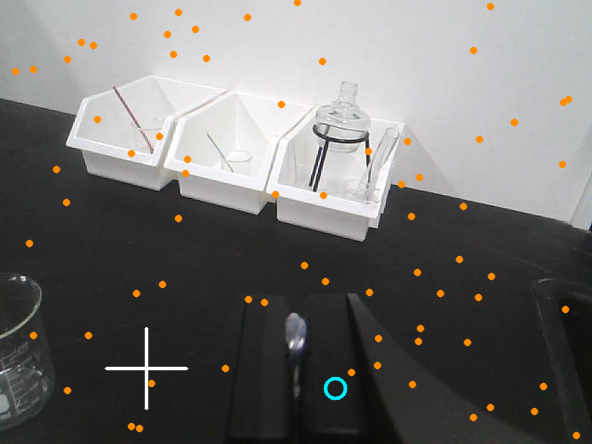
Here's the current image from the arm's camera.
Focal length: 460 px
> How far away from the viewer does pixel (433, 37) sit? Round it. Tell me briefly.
68 cm from the camera.
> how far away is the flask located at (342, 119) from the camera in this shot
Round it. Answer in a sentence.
The flask located at (342, 119) sits about 61 cm away.
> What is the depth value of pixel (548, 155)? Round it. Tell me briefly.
Somewhere near 70 cm.
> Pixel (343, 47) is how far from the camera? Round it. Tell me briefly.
Roughly 72 cm.
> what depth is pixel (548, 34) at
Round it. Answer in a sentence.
Its depth is about 63 cm.
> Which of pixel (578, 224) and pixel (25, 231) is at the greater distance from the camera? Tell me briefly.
Probably pixel (578, 224).
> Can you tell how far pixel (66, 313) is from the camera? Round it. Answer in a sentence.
It's roughly 46 cm from the lens.
